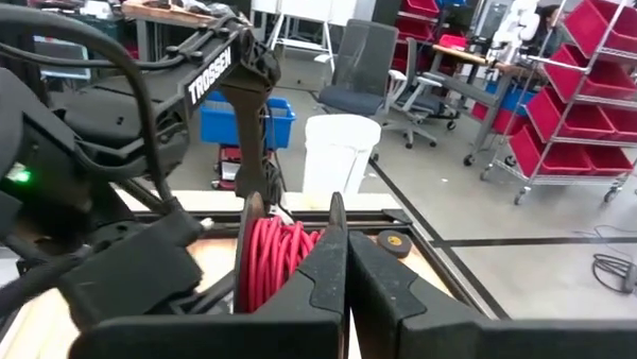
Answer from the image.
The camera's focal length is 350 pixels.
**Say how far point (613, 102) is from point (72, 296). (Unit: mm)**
about 3572 millimeters

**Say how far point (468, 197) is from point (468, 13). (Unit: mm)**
about 2627 millimeters

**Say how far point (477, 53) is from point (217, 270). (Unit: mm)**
about 3978 millimeters

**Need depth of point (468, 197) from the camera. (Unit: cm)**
about 286.4 centimeters

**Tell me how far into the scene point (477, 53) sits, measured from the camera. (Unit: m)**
about 3.761 meters

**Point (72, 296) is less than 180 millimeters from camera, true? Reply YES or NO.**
YES

